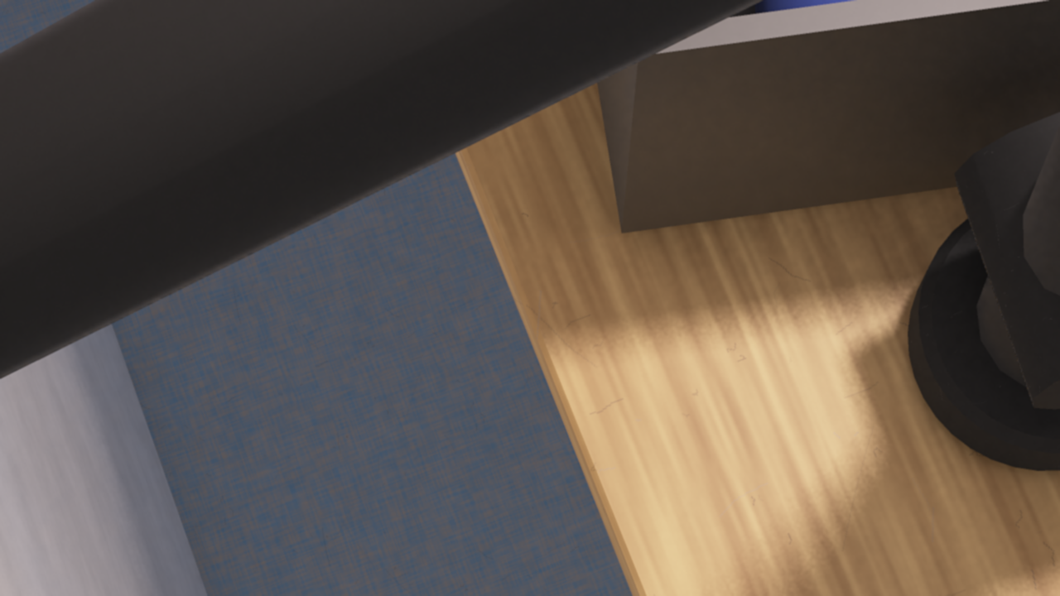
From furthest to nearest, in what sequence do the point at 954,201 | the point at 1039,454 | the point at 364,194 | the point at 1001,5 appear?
the point at 954,201 → the point at 1039,454 → the point at 1001,5 → the point at 364,194

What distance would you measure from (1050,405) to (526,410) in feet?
3.460

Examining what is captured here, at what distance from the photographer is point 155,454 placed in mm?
1815

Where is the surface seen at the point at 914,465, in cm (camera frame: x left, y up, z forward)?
(-13.5, -5.9, 89.4)

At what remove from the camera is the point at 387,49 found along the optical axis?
0.428 metres

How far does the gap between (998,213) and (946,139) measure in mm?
85

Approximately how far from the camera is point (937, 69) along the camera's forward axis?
80.1 cm

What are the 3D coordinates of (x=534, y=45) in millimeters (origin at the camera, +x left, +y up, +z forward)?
(-1, 42, 425)

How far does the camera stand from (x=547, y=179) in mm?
925

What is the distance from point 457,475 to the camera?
183.4 cm

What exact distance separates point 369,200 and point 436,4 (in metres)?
1.475

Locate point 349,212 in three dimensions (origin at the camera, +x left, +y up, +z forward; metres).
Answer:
(0.134, 0.063, 1.891)

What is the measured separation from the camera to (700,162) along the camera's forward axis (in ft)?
2.804

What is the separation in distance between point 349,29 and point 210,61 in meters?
0.027

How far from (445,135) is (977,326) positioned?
461mm

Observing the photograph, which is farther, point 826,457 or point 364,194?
point 826,457

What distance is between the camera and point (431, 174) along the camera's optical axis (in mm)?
1899

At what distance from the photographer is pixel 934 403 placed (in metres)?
0.886

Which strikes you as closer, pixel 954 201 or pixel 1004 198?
pixel 1004 198

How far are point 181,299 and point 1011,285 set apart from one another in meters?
1.157

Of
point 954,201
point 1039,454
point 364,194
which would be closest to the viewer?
point 364,194

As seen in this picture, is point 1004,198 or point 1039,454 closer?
point 1004,198

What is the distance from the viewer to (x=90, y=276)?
1.515 feet
